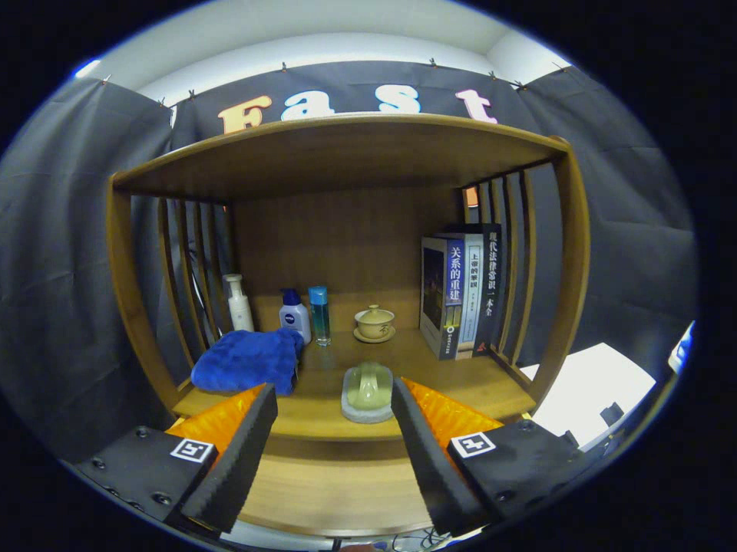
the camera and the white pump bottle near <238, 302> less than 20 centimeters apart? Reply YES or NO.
NO
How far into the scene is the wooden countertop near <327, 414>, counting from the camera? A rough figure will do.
~0.29 meters
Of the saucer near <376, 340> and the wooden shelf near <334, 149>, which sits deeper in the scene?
The saucer
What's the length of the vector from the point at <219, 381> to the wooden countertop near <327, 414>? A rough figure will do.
~0.17 meters
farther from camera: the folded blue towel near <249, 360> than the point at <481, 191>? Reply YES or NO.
NO
